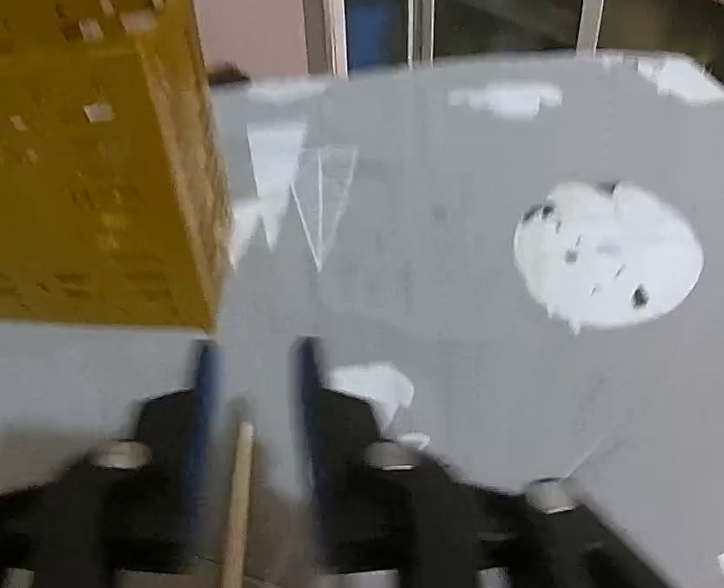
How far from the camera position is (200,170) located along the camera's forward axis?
0.648ft

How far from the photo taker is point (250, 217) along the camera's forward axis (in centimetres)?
26.1

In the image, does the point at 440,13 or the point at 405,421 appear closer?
the point at 405,421

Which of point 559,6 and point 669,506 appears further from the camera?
point 559,6

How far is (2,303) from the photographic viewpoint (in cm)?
20.4

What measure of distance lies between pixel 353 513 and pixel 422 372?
0.440ft

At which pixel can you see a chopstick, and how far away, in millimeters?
(231, 583), 154 millimeters

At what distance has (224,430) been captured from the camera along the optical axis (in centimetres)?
19.0

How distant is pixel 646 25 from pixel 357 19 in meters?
0.733

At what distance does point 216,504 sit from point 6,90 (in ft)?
0.503

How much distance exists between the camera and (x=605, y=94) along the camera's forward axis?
34.0 centimetres

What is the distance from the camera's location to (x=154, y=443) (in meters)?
0.082

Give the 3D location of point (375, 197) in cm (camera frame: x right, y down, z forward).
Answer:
(0.7, -4.8, 26.8)

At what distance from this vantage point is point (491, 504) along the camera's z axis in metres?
0.079

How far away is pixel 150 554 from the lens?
0.217 feet

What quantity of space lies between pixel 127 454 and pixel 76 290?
0.149 meters

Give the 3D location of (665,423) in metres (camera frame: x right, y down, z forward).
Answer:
(0.125, 0.056, 0.190)

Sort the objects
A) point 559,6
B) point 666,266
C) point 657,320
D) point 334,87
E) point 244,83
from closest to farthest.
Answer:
1. point 657,320
2. point 666,266
3. point 334,87
4. point 559,6
5. point 244,83
